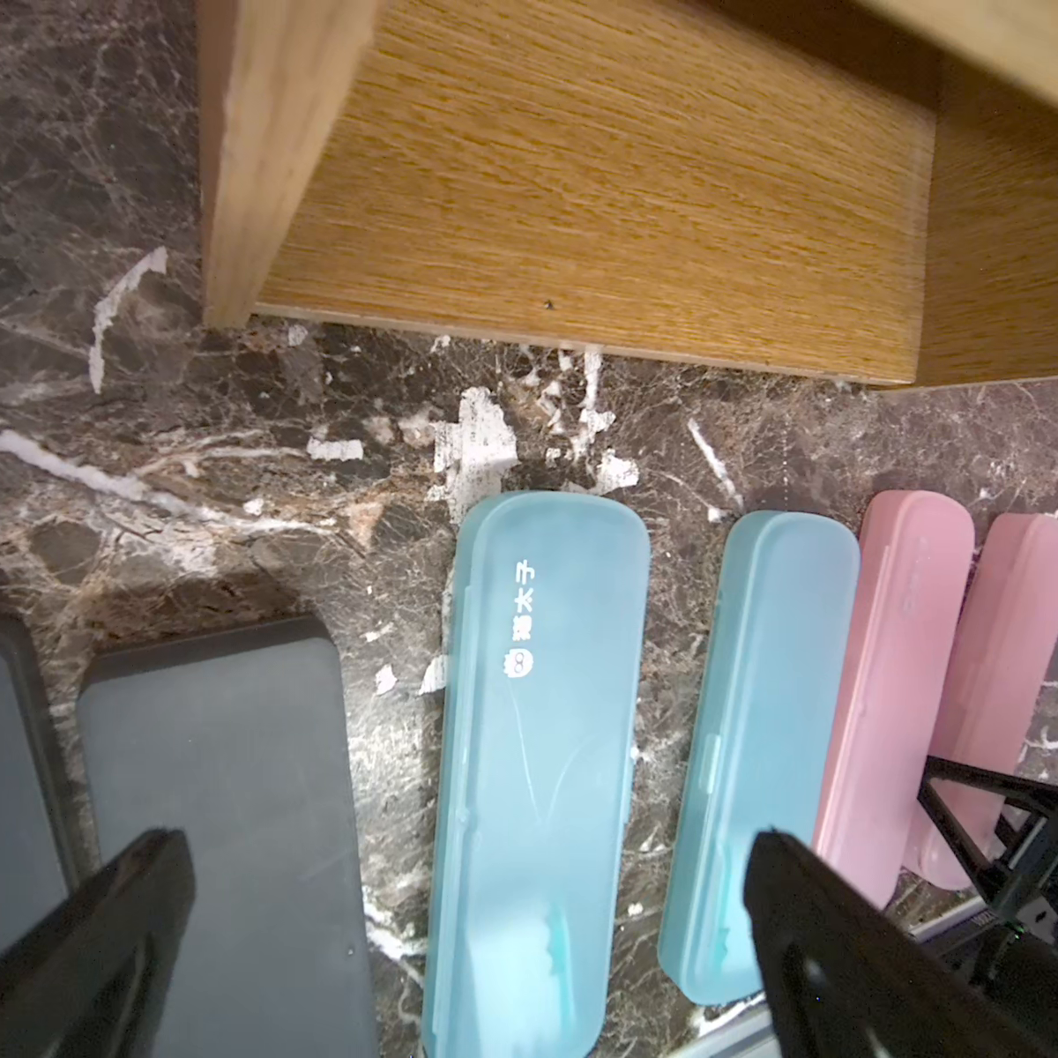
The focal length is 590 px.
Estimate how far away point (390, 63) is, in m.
0.167
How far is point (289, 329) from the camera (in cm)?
18.3
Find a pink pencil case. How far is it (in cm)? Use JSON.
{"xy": [917, 526], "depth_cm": 30.2}
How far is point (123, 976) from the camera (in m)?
0.081
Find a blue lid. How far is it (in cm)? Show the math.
Location: (793, 556)
Edges: (716, 1003), (800, 513)
Apparent size = sqrt((800 - 716)**2 + (1003 - 513)**2) = 497 px
Real size ~ 21.6 cm
Depth = focal length * real size / apparent size = 590 * 21.6 / 497 = 25.6 cm
